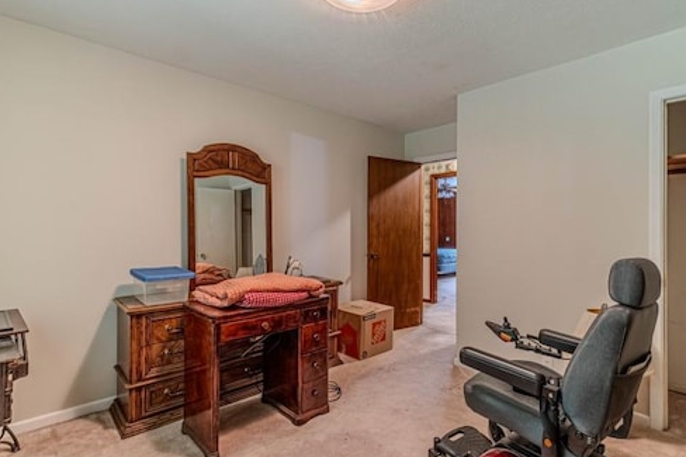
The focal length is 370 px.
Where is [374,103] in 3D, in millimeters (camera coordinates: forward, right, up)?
(3688, 325, 1239)

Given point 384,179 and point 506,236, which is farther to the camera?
point 384,179

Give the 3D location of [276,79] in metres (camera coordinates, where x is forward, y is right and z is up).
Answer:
(3.14, -0.54, 1.24)

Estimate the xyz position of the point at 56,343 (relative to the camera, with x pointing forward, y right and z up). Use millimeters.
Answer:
(2493, -1835, -745)

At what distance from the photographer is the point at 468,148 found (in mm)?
3324

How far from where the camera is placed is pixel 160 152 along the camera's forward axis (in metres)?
2.89

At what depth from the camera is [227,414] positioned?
2598 mm

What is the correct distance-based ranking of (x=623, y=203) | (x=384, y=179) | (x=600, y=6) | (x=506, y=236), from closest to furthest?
(x=600, y=6) → (x=623, y=203) → (x=506, y=236) → (x=384, y=179)

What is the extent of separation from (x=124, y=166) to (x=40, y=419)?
1.71 metres

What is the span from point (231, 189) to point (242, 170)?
0.60ft

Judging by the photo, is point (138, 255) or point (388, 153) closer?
point (138, 255)

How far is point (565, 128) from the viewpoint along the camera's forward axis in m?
2.71

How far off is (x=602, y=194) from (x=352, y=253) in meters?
2.53

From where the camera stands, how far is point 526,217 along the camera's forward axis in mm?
2942

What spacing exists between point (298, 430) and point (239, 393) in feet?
2.07

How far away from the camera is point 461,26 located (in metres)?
2.24

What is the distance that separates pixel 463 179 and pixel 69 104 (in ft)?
9.91

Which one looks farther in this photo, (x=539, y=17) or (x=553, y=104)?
(x=553, y=104)

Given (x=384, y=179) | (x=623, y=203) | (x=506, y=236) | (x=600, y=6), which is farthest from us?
(x=384, y=179)

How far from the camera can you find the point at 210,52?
2676 millimetres

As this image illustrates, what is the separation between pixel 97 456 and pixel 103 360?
0.71 meters

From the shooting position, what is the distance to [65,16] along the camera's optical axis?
2.29 m

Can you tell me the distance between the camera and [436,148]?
4557mm
